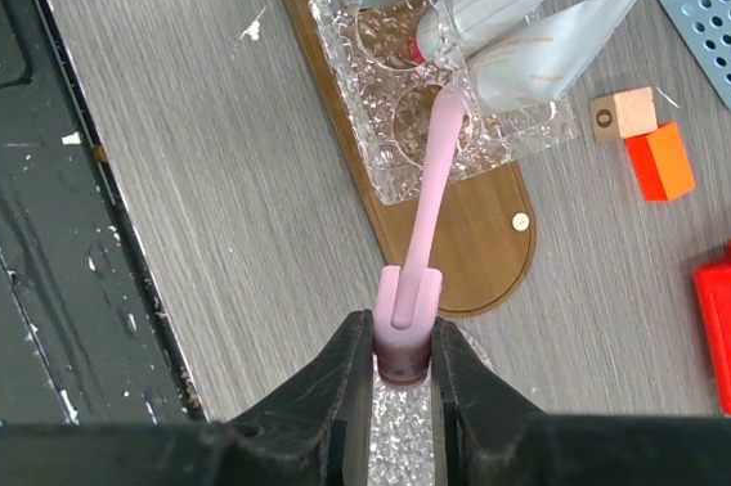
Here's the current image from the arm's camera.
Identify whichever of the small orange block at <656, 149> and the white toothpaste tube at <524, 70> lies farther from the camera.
I think the small orange block.
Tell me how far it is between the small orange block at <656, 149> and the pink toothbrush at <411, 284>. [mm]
306 mm or so.
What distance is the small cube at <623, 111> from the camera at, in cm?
Its depth is about 36.5 cm.
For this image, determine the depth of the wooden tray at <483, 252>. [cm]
35.4 cm.
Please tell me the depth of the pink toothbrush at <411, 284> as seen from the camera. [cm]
The camera is 13.9 cm from the pink toothbrush at <411, 284>.
